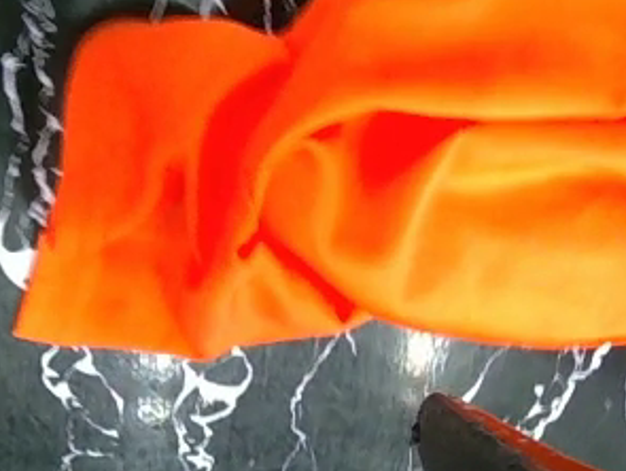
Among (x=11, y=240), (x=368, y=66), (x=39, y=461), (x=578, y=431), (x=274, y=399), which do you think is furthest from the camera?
(x=578, y=431)

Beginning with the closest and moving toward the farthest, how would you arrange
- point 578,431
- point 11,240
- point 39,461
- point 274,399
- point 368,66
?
1. point 368,66
2. point 11,240
3. point 39,461
4. point 274,399
5. point 578,431

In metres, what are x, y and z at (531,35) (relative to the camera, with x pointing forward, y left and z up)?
(0.267, -0.065, 0.060)

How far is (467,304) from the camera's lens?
265mm

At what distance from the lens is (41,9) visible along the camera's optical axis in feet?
0.78

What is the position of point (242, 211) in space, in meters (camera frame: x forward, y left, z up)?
(0.211, 0.018, 0.006)

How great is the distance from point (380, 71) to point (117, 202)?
0.260ft

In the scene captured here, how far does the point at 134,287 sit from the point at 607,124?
158 millimetres

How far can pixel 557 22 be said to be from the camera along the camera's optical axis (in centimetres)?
27.5

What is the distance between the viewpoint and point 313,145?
8.63 inches

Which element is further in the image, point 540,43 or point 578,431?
point 578,431

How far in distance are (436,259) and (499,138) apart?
40mm

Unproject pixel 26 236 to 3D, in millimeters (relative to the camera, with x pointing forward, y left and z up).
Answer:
(256, 91, 0)

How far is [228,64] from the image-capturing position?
223 millimetres

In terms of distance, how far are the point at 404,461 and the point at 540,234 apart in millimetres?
115

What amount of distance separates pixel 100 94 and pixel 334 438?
0.17m

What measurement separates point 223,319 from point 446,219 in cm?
7.4

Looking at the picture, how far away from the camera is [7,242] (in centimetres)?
25.4

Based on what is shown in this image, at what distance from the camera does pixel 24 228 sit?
10.04 inches

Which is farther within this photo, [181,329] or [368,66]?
[181,329]

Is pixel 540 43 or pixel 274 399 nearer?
pixel 540 43

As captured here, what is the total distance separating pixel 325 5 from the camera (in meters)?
0.24

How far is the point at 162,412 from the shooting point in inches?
11.48
